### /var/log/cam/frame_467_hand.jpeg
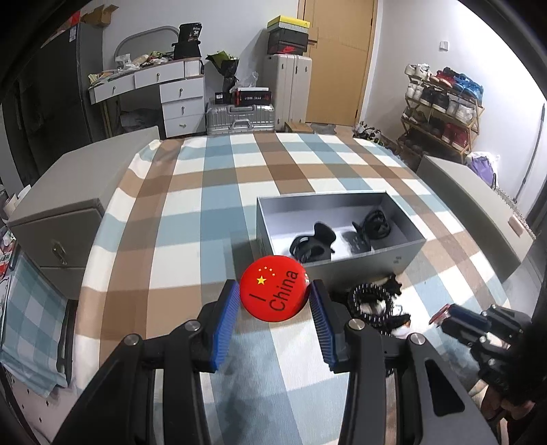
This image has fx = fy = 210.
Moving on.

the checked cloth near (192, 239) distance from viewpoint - 26.1 cm.
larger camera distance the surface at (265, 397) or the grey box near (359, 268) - The grey box near (359, 268).
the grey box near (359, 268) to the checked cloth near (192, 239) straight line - 20.5 cm.
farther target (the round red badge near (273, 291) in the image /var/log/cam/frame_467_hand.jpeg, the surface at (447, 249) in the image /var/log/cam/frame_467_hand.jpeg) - The surface at (447, 249) in the image /var/log/cam/frame_467_hand.jpeg.
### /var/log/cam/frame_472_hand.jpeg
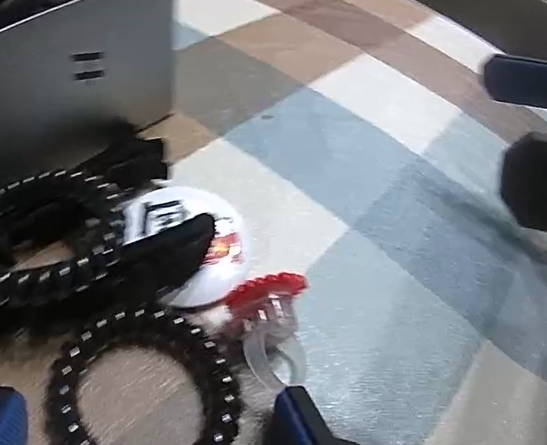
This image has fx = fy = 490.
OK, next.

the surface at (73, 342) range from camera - 11.9 cm.
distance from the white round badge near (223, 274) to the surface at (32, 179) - 6.7 cm.
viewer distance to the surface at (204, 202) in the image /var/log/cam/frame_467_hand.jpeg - 31.6 cm.
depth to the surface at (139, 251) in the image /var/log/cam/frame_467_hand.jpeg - 23.8 cm.
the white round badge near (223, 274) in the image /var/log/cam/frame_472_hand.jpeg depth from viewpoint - 14.7 cm.
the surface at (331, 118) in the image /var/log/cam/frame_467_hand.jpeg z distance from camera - 211.4 cm.
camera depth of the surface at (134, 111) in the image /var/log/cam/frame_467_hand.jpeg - 134.5 cm.
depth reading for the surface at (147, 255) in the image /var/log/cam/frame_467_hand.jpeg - 23.6 cm.
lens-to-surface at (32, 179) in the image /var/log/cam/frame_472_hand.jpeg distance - 13.8 cm.
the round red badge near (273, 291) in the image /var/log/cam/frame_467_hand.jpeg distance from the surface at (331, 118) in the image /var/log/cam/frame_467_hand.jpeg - 251.0 cm.
